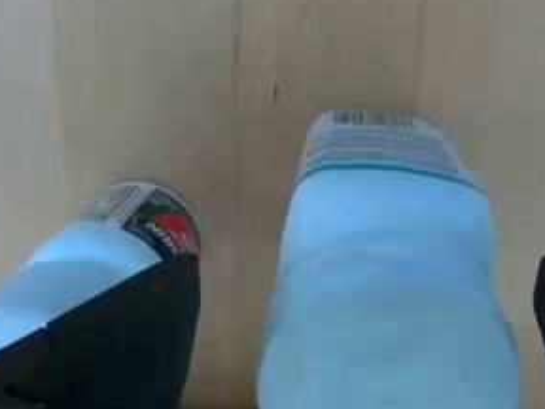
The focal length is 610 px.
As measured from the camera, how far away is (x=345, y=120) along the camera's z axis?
0.474 feet

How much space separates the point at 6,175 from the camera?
0.177 metres

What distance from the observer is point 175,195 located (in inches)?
6.81

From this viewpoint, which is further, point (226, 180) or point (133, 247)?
point (226, 180)

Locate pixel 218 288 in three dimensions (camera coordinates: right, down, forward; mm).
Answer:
(-15, 25, 182)

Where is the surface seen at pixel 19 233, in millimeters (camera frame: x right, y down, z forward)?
(-73, 8, 183)

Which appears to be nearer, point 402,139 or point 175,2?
point 402,139

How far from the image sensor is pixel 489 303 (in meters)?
0.088

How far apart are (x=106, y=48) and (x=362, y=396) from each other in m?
0.115

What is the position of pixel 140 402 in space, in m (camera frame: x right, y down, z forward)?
(-0.018, 0.027, 0.087)

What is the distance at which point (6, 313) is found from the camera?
0.383ft

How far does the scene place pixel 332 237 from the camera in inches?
3.83

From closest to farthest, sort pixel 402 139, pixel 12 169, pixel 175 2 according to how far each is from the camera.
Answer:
pixel 402 139 → pixel 175 2 → pixel 12 169

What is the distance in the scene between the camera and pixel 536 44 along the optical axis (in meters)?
0.149

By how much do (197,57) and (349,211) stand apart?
79 mm

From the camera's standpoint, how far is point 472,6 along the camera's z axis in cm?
14.8

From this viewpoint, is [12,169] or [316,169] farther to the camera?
[12,169]

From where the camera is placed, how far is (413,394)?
88 mm

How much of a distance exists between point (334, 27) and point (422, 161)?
5.9 cm

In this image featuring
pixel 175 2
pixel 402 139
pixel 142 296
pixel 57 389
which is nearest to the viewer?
pixel 57 389

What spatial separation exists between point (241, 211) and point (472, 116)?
68mm

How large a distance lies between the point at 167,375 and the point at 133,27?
9.6cm

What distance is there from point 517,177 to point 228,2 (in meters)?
0.089
